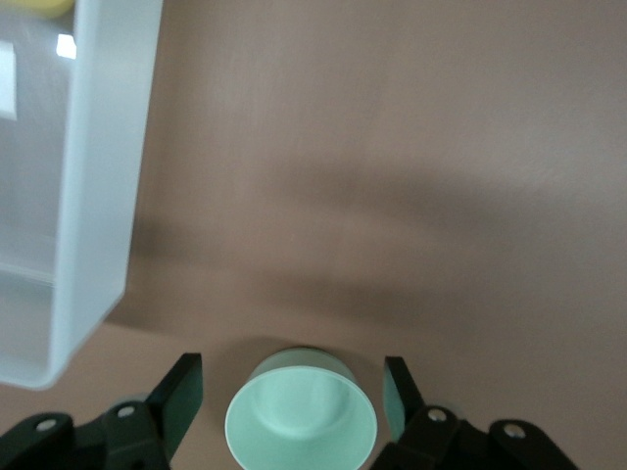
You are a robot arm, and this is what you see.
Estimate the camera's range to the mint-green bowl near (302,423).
34.7 centimetres.
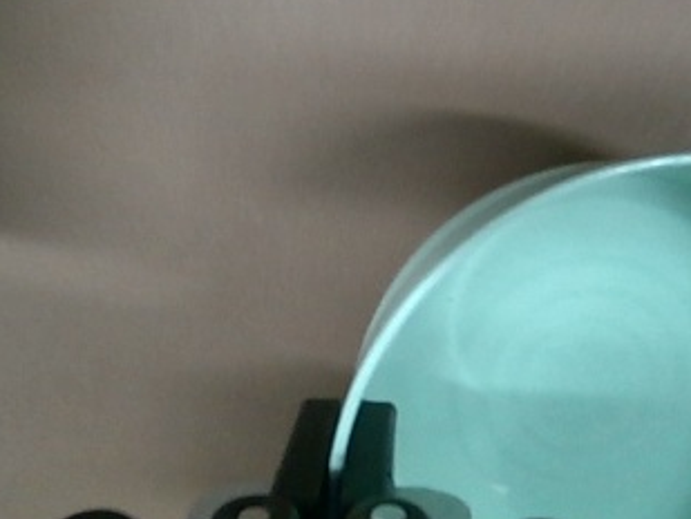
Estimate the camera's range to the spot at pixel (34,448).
21.3 centimetres.
